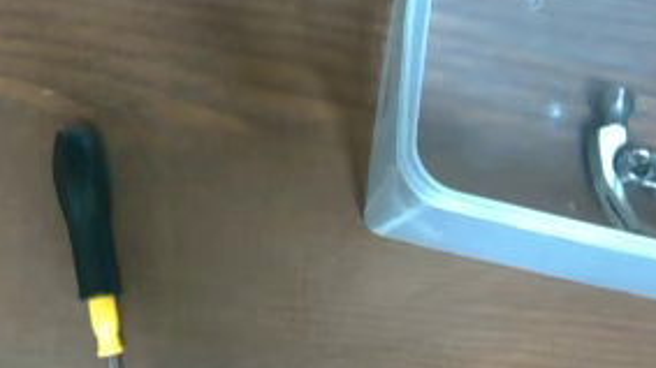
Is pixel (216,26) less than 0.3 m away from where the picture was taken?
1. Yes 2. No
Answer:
2
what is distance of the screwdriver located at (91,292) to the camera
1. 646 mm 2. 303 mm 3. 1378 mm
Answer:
2
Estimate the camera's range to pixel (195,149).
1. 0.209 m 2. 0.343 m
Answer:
2
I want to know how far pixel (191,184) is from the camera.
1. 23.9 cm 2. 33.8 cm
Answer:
2
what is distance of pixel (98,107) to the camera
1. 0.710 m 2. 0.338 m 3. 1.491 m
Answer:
2
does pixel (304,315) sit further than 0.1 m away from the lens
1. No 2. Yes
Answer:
2
